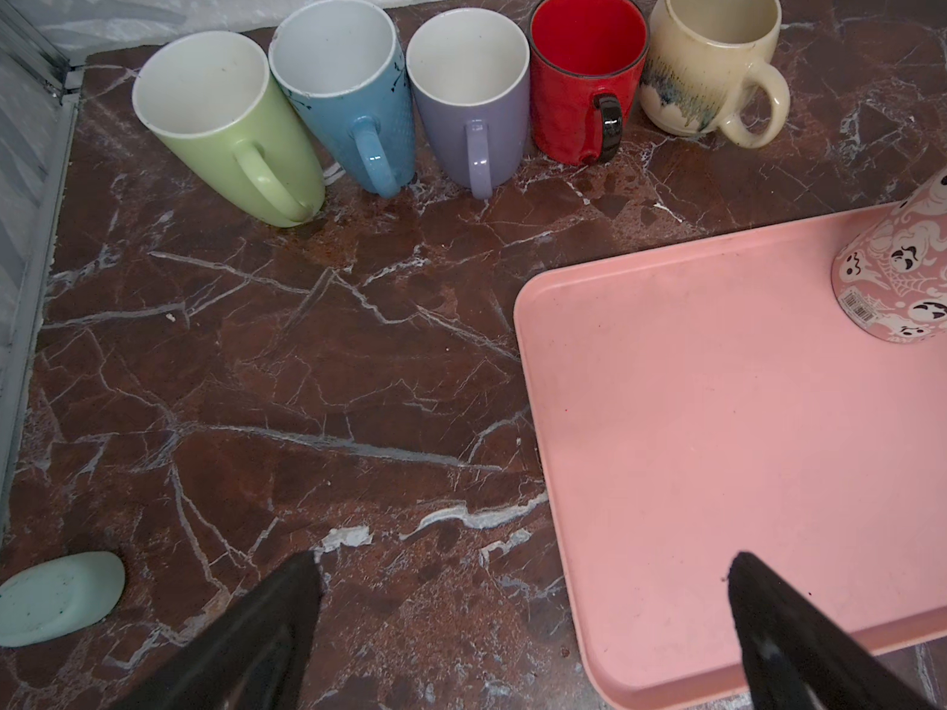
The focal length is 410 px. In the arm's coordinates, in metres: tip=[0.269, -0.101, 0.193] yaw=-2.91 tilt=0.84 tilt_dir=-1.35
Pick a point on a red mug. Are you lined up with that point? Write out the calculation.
Red mug: pixel (588, 26)
Spot straight below the gripper: (525, 535)
Gap right in the picture: about 0.051 m
Gap up in the picture: about 0.350 m
Picture right, in the arm's axes = (cos(yaw), sin(yaw)) = (cos(-2.91), sin(-2.91)) = (-0.973, -0.230)
Picture up, in the arm's axes = (-sin(yaw), cos(yaw)) = (0.230, -0.973)
Move = gap right * picture right + gap up * picture up = 0.051 * (-0.973, -0.230) + 0.350 * (0.230, -0.973) = (0.031, -0.352) m
Goal = tip + move = (0.269, -0.101) + (0.031, -0.352) = (0.300, -0.453) m
Distance to move = sqrt(0.031^2 + (-0.352)^2) = 0.353 m
Lined up (within 0.02 m)? 0.353 >= 0.02, so no
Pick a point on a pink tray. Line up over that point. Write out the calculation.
Pink tray: pixel (906, 473)
Spot straight below the gripper: (525, 535)
Gap right in the picture: about 0.262 m
Gap up in the picture: about 0.036 m
Picture right, in the arm's axes = (cos(yaw), sin(yaw)) = (cos(-2.91), sin(-2.91)) = (-0.973, -0.230)
Picture up, in the arm's axes = (-sin(yaw), cos(yaw)) = (0.230, -0.973)
Move = gap right * picture right + gap up * picture up = 0.262 * (-0.973, -0.230) + 0.036 * (0.230, -0.973) = (-0.247, -0.095) m
Goal = tip + move = (0.269, -0.101) + (-0.247, -0.095) = (0.022, -0.196) m
Distance to move = sqrt((-0.247)^2 + (-0.095)^2) = 0.265 m
Lined up before the move (within 0.02 m)? 0.265 >= 0.02, so no
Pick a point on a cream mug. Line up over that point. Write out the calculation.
Cream mug: pixel (713, 26)
Spot straight below the gripper: (525, 535)
Gap right in the picture: about 0.157 m
Gap up in the picture: about 0.366 m
Picture right, in the arm's axes = (cos(yaw), sin(yaw)) = (cos(-2.91), sin(-2.91)) = (-0.973, -0.230)
Picture up, in the arm's axes = (-sin(yaw), cos(yaw)) = (0.230, -0.973)
Move = gap right * picture right + gap up * picture up = 0.157 * (-0.973, -0.230) + 0.366 * (0.230, -0.973) = (-0.069, -0.392) m
Goal = tip + move = (0.269, -0.101) + (-0.069, -0.392) = (0.200, -0.493) m
Distance to move = sqrt((-0.069)^2 + (-0.392)^2) = 0.398 m
Lined up before the move (within 0.02 m)? 0.398 >= 0.02, so no
